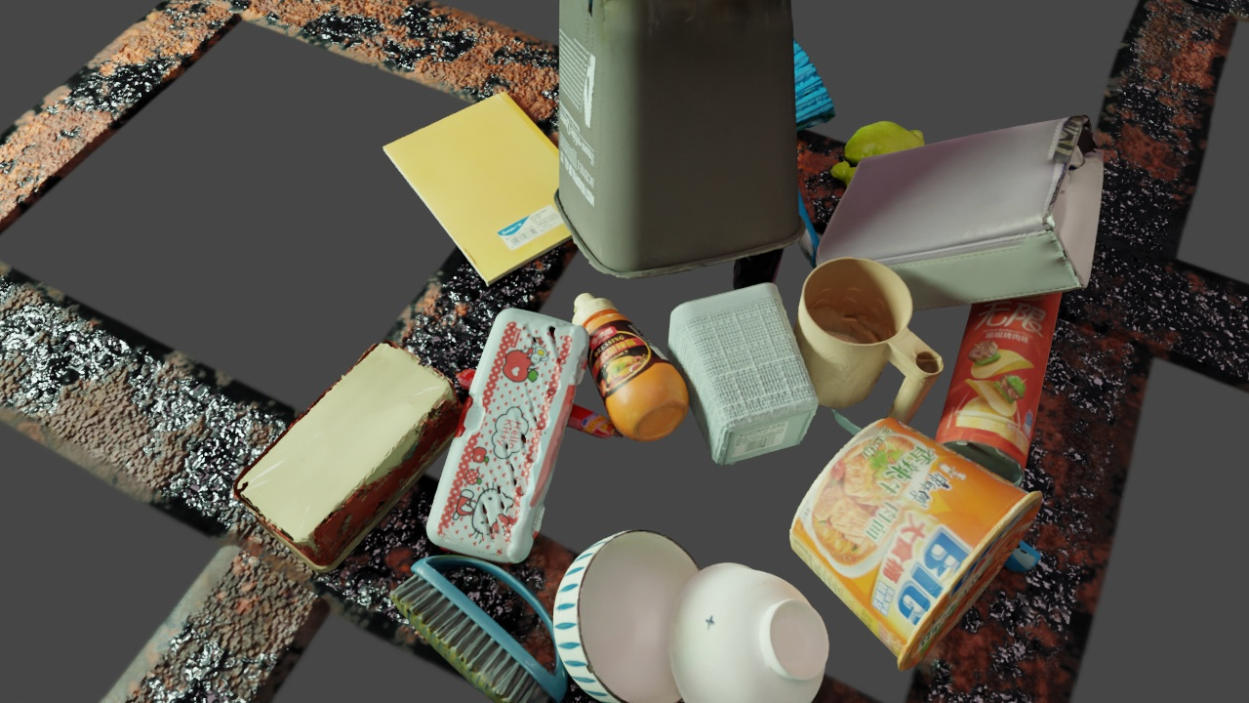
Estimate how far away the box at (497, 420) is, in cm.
69.8
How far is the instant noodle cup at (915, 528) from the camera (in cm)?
62.1
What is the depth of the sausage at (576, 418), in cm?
74.2
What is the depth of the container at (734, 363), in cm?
71.5
